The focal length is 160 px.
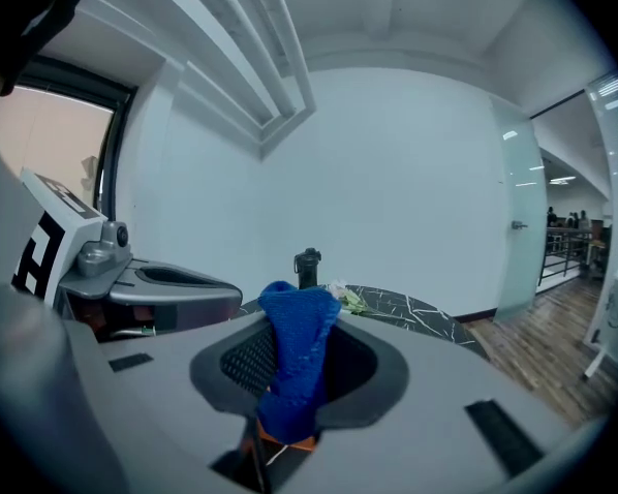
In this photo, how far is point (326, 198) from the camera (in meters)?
1.177

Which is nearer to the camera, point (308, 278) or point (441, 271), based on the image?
point (308, 278)

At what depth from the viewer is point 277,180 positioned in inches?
49.14

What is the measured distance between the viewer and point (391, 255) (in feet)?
3.741

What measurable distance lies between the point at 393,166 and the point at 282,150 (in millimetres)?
931

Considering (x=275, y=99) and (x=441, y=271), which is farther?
(x=441, y=271)

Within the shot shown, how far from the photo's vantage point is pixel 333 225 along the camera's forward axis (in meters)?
1.191

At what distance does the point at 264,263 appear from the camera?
135.7 cm

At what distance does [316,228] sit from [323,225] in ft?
0.205

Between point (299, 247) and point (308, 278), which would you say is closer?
point (308, 278)

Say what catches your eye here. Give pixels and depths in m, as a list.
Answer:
- blue cloth (297, 331): 0.083 m

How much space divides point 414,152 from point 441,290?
3.827 ft

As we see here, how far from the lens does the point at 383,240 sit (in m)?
1.134

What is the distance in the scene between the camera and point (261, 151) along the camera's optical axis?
125.2 centimetres

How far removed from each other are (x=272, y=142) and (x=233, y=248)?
3.327 feet

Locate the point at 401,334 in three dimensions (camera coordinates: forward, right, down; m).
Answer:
(0.066, 0.045, 0.043)

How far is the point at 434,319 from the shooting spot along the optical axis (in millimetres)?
422

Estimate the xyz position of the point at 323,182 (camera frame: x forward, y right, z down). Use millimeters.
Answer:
(1163, 121, -508)
